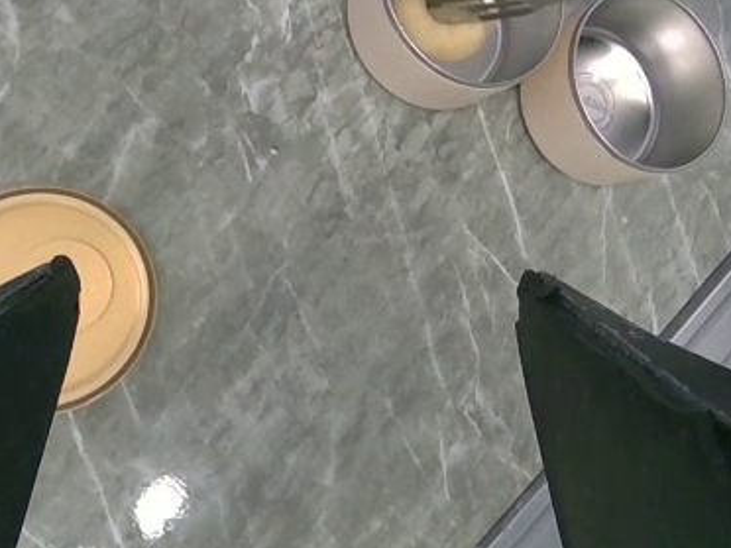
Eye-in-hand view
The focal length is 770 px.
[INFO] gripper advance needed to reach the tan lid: 14.7 cm
